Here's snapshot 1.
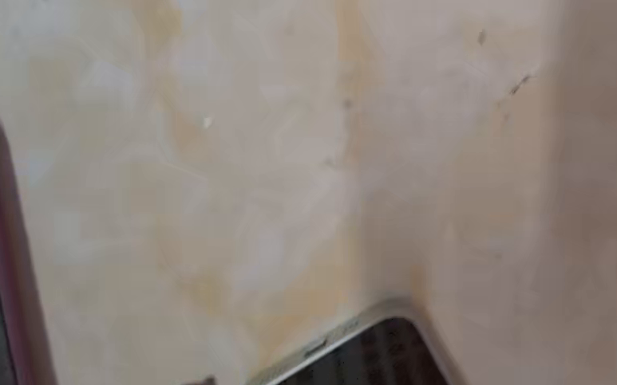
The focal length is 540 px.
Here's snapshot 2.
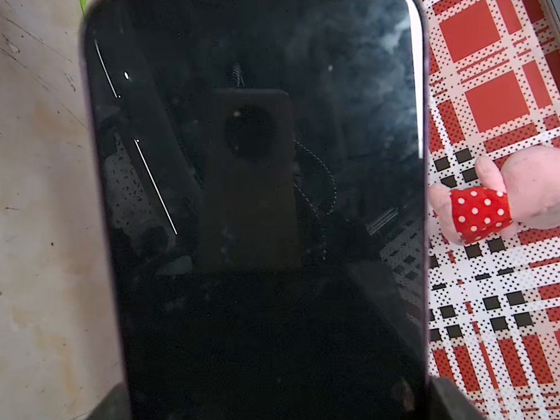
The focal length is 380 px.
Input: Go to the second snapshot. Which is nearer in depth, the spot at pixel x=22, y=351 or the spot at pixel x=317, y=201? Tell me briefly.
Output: The spot at pixel x=317, y=201.
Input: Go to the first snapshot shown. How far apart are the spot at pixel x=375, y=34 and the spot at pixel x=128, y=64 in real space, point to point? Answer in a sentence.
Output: My estimate is 2.7 in.
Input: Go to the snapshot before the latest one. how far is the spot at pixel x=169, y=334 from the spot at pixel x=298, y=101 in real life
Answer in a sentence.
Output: They're about 3.4 in apart.
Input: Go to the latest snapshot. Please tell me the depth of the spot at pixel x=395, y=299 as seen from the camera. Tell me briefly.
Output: 3.4 in.
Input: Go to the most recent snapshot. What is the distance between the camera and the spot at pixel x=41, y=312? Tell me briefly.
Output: Maybe 9.8 in.
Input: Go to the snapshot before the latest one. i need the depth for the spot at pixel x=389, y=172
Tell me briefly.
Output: 7.4 in.
